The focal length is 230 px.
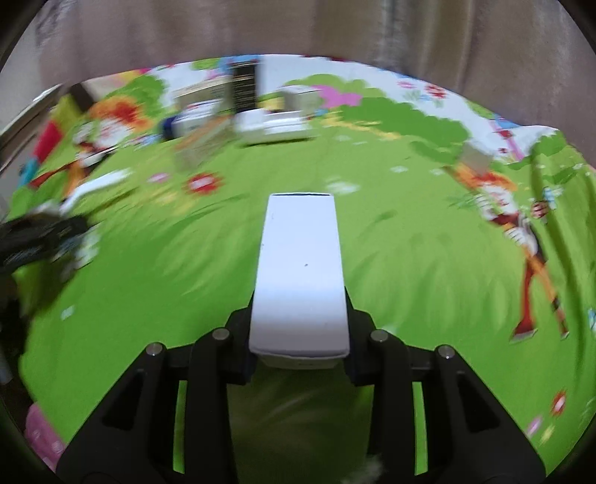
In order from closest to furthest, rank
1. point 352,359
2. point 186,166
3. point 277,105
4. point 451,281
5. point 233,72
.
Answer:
1. point 352,359
2. point 451,281
3. point 186,166
4. point 233,72
5. point 277,105

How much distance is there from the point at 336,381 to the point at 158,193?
8.37 inches

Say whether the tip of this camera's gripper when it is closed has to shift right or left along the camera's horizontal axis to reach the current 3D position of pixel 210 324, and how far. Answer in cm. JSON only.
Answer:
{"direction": "left", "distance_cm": 5.3}

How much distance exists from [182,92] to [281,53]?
9.01 inches

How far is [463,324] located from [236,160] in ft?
0.796

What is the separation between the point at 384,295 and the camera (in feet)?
0.424

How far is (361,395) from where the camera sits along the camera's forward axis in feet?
0.302

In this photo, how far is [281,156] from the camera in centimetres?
22.4

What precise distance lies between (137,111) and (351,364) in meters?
0.478

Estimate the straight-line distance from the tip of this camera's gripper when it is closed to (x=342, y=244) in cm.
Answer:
4.6

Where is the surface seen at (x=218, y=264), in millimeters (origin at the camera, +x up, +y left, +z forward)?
(-21, 54, 141)

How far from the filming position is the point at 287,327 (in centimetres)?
7.6

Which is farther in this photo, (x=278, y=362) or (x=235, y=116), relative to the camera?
(x=235, y=116)

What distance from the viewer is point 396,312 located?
122mm

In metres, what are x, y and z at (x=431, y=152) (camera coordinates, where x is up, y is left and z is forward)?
(0.105, -0.171, 0.252)

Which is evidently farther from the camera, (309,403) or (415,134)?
(415,134)

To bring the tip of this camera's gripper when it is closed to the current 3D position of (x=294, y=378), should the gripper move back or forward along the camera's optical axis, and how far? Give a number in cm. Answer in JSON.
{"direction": "back", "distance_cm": 3.0}

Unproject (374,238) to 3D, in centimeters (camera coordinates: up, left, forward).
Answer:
(-0.5, -5.2, 15.7)

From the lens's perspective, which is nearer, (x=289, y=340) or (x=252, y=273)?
(x=289, y=340)

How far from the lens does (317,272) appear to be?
9.1cm

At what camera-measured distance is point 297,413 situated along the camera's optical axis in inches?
3.43

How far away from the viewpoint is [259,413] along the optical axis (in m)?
0.086

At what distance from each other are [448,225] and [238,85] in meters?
0.283

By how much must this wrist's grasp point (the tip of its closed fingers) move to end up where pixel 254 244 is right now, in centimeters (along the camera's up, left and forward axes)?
(2.9, 3.3, 2.3)

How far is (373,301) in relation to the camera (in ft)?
0.417

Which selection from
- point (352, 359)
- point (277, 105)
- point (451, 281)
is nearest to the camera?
point (352, 359)

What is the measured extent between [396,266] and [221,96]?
34.1 centimetres
